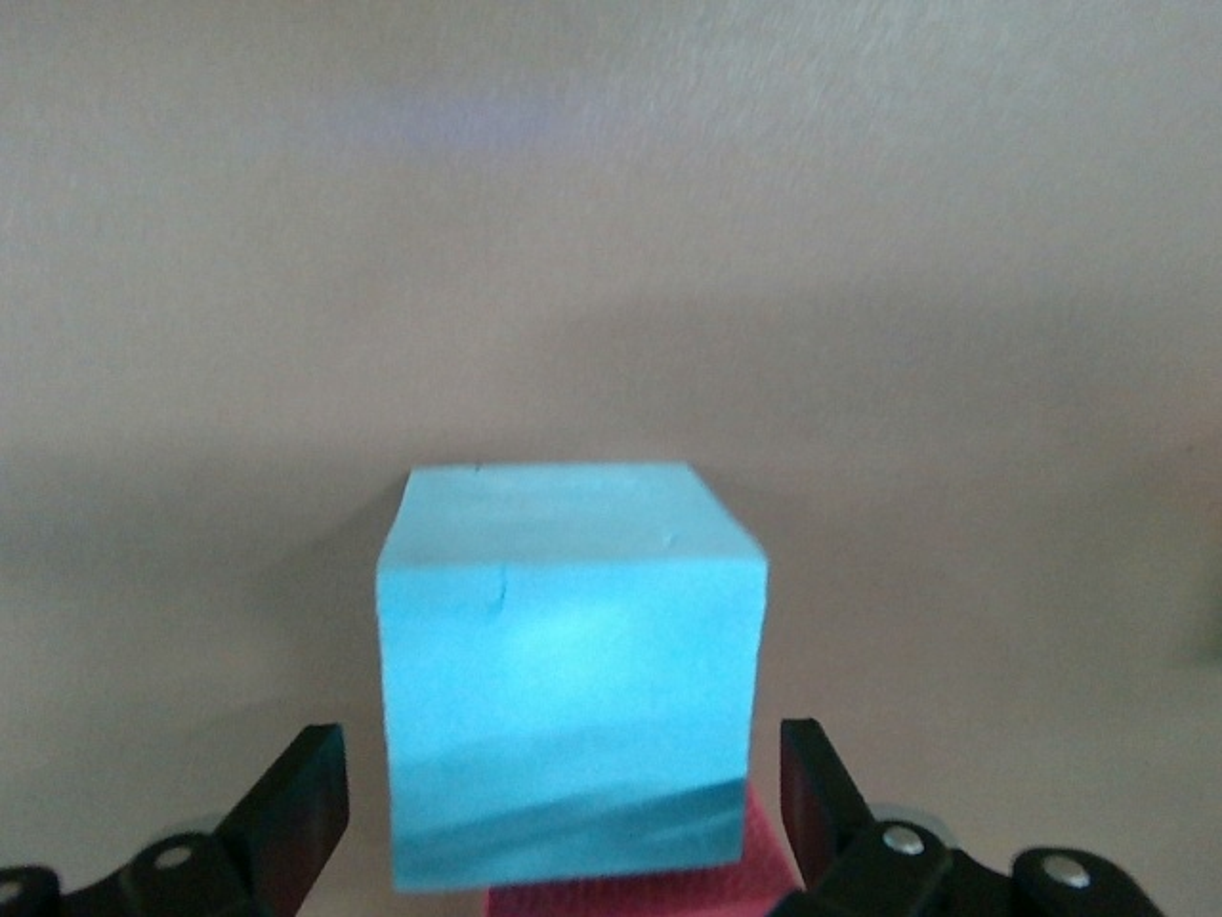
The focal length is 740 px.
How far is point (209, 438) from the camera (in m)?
0.16
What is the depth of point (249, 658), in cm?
17.3
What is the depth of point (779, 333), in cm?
16.5
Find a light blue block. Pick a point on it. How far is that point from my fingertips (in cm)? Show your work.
Where the fingertips would meet: pixel (567, 730), depth ≈ 16.4 cm
Light blue block: pixel (569, 610), depth ≈ 11.7 cm
Forward = object depth − fingertip depth = 11.7 − 16.4 = -4.7 cm
Right of the fingertips ≈ 0.4 cm
Down from the fingertips ≈ -3.6 cm
Distance = √(forward² + right² + down²) = √((-4.7)² + 0.4² + (-3.6)²) = 5.9 cm
